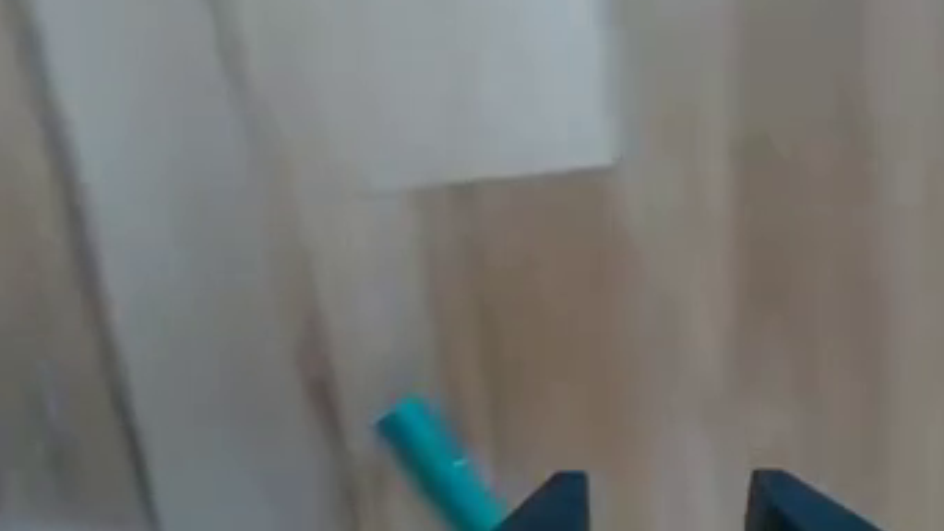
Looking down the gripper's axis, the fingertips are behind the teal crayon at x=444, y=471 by 3.3 cm.
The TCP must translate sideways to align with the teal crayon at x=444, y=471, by 3.3 cm to the left.
